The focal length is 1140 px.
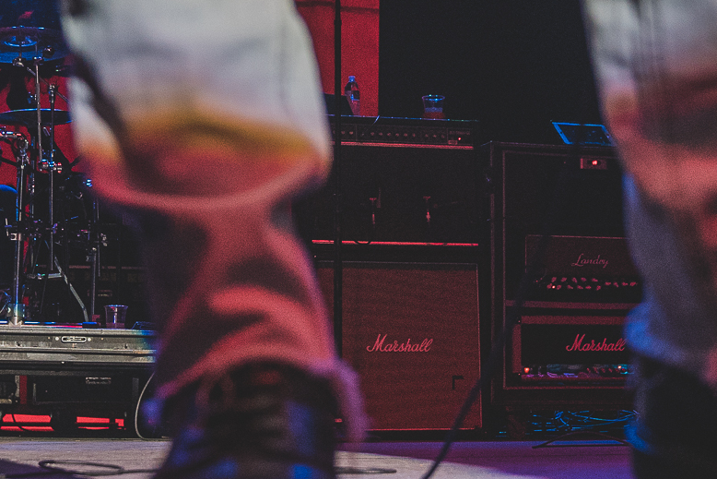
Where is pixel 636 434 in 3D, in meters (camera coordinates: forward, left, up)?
(0.79, -0.19, -0.14)

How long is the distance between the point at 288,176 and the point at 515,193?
328cm

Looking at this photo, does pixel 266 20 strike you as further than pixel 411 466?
No

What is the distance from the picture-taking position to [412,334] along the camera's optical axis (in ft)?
12.3

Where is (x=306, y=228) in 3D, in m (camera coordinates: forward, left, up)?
(3.71, 0.17, 0.04)

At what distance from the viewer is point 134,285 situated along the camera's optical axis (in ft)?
15.2

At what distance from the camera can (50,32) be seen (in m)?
4.49

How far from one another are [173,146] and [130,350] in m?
3.31

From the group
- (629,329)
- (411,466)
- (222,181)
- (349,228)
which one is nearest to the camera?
(222,181)

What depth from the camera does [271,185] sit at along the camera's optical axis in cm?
65

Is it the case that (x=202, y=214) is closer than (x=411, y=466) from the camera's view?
Yes

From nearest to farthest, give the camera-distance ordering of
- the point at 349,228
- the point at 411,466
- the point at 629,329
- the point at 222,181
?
the point at 222,181, the point at 629,329, the point at 411,466, the point at 349,228

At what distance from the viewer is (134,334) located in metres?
3.87

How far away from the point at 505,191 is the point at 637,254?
10.3 ft

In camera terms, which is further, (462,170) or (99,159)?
(462,170)

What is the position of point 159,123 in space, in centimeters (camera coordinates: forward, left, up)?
(65, 11, 7)

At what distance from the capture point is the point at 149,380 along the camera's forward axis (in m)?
3.89

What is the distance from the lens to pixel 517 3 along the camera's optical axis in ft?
16.4

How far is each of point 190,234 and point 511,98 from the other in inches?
175

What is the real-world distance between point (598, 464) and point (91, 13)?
1.33 metres

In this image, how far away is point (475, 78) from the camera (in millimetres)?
5040

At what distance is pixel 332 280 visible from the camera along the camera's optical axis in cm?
378

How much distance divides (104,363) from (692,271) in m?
3.39
